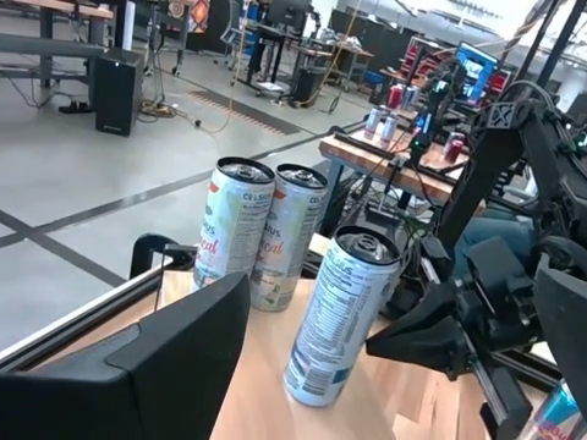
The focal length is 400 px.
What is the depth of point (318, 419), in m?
0.34
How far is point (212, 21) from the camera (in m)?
5.91
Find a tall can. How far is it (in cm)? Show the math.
Pixel: (239, 199)
Opposite edges: (203, 221), (262, 233)
Size in the image = √((262 - 203)² + (233 - 221)²) = 60 px
Physical size ≈ 5.4 cm
Depth = focal length × physical size / size in the image = 400 × 5.4 / 60 = 36.0 cm
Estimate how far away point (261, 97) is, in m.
5.62
